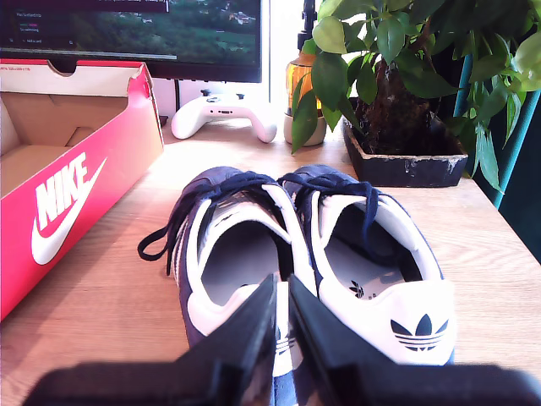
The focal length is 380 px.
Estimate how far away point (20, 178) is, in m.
0.448
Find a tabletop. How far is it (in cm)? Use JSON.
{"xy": [109, 287], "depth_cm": 31.5}
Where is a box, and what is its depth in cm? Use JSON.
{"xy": [77, 181], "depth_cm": 32.6}
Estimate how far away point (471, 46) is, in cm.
40.3
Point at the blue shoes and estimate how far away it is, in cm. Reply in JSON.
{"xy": [314, 253], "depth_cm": 23.5}
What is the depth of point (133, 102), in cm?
41.0
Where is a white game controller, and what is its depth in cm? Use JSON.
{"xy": [221, 115], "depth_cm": 58.4}
